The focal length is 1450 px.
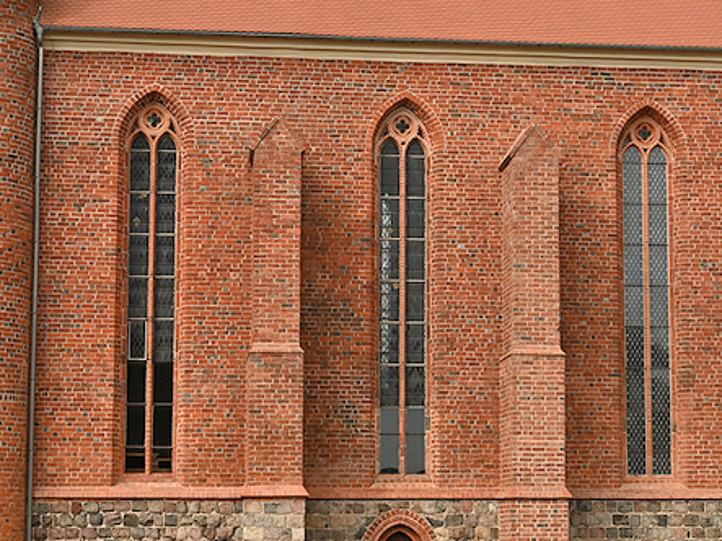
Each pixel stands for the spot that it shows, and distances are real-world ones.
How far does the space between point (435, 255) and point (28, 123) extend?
6.82 m

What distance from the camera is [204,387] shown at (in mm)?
22884

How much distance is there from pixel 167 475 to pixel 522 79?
874 centimetres

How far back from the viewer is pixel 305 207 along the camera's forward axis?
23.5m

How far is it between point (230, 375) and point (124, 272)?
7.79 feet

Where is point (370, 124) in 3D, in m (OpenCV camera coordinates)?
(0.16, -2.41, 23.89)

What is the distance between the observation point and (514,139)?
24105mm

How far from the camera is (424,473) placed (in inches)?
913

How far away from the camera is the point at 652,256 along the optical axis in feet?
79.4

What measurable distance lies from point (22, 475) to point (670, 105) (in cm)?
1217

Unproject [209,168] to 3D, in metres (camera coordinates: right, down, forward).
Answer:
(-2.44, -1.65, 23.51)

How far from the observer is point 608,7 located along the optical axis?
2530cm

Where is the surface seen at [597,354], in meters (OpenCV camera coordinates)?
(3.87, 1.37, 23.61)

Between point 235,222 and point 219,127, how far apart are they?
160 cm

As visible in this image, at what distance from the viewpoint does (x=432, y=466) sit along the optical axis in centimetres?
2309

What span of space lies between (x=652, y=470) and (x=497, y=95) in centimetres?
671

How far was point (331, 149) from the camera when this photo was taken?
23.8 metres

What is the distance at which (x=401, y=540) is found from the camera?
22879 mm
